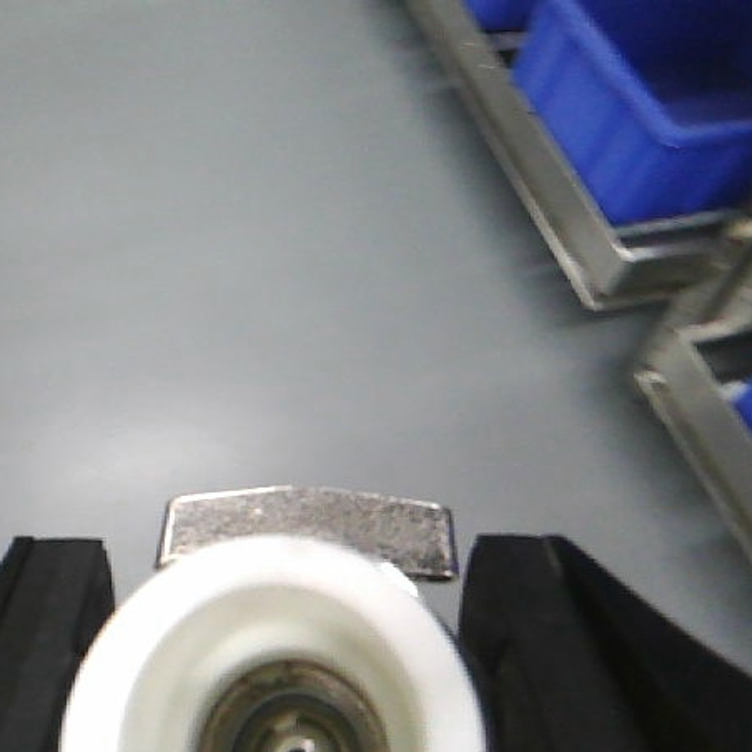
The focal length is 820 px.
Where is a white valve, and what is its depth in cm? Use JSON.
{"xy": [270, 666], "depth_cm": 11.2}
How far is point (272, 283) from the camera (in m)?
1.483
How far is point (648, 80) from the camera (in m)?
1.302
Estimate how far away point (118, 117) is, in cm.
170.5
